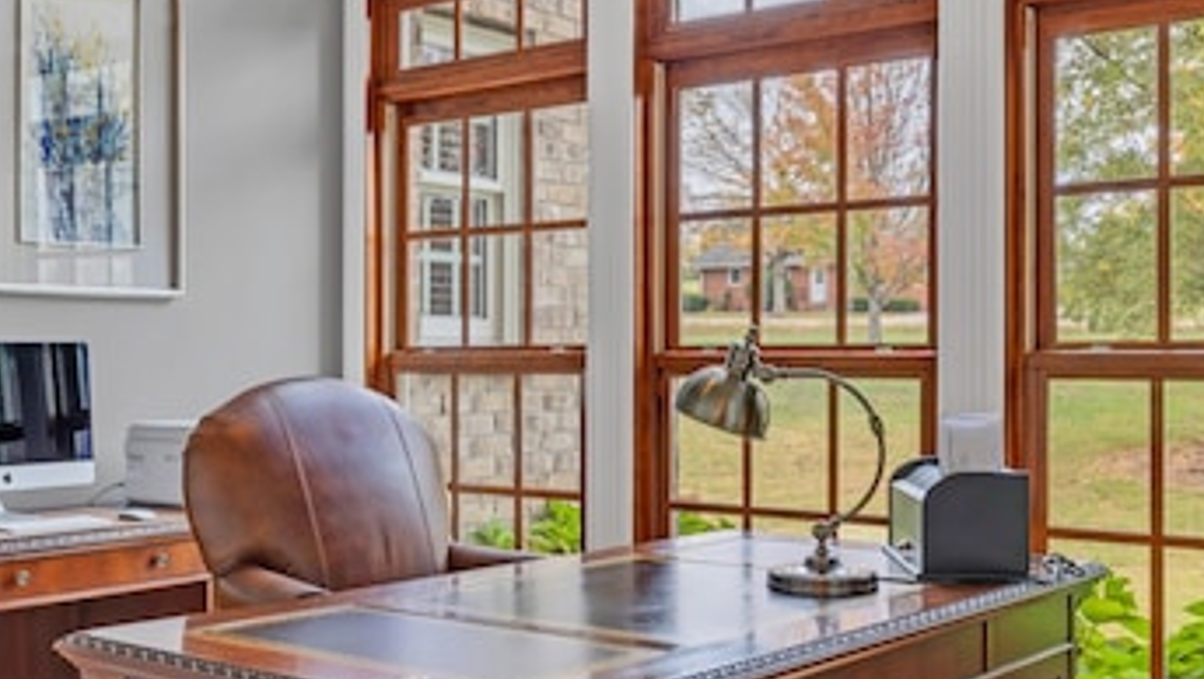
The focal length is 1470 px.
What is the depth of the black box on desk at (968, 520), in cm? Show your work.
Edges: (887, 520), (1031, 520)
Actual span ≈ 27.1 cm
Span in pixels = 1031 - 887 = 144 px
Distance from the camera = focal length × actual span / span in pixels = 1470 × 27.1 / 144 = 276.6 cm
